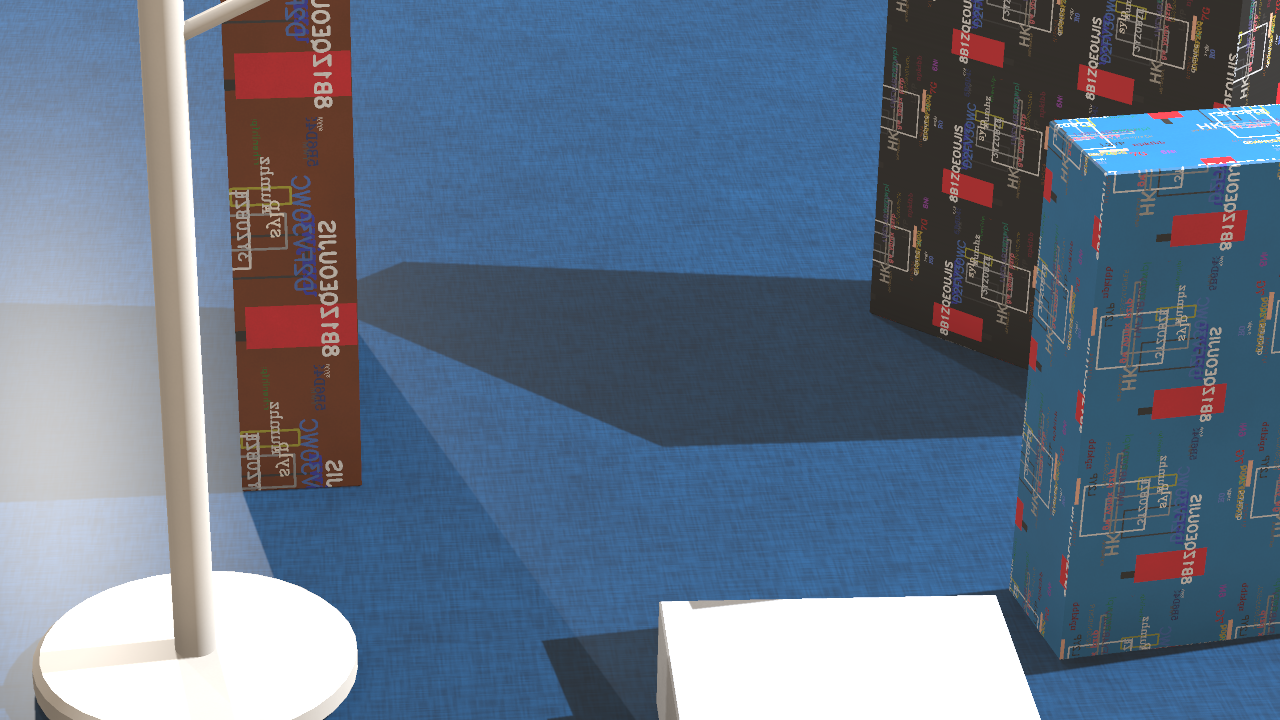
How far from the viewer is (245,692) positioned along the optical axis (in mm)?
1123

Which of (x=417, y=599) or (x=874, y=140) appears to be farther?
(x=874, y=140)

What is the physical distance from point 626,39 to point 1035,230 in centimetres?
53.4

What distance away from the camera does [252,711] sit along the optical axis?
1.111 meters

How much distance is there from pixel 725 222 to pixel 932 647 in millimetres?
537

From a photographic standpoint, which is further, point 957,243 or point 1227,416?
point 957,243

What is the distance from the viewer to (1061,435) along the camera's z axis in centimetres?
115.9

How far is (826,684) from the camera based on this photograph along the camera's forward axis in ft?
3.521

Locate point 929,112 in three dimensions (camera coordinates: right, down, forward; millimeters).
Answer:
(144, -123, 1423)

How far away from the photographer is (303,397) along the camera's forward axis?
128.5cm

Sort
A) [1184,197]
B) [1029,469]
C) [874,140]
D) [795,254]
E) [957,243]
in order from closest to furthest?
[1184,197], [1029,469], [957,243], [795,254], [874,140]

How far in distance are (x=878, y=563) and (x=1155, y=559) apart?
13.4 centimetres

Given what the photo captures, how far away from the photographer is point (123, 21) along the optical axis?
1.887 metres

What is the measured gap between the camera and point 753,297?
1507mm

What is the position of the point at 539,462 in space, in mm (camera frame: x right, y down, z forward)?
(-47, 48, 1333)

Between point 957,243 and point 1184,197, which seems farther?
point 957,243

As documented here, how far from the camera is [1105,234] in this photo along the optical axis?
1.101 metres

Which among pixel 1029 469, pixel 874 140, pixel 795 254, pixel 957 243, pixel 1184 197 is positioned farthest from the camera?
pixel 874 140

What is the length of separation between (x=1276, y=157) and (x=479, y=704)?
1.245 ft

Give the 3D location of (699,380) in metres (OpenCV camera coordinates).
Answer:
(0.029, 0.010, 1.416)

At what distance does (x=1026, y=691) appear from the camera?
3.516 feet

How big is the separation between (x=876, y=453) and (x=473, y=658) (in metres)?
0.261

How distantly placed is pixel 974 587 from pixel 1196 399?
146 millimetres
